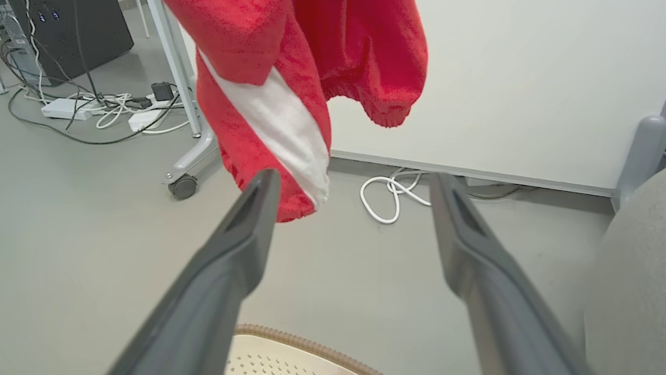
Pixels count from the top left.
Q1. Roughly how far is point [536, 269] from point [405, 35] in the actual scene? In centimeters, please. Leave out the unit.
A1. 62.9

Q2. So is point [405, 35] further from the camera than 28 cm, would you say? Reply YES or NO.
A2. NO

Q3. Let me know the depth of point [549, 148]. In centimeters, please. Leave out the unit.
A3. 68.4

Q4. 100 cm: is point [564, 278] farther than that from the camera? Reply YES or NO.
A4. NO

Q5. Would you say point [662, 303] or point [571, 79] is farther from the camera?
A5. point [571, 79]

Q6. What's the camera's distance to point [536, 269]? In centimeters, please. Leave out the unit.
A6. 66.5

Q7. Tell me if point [482, 73] is beyond 40 cm from the camera. Reply YES or NO.
A7. YES

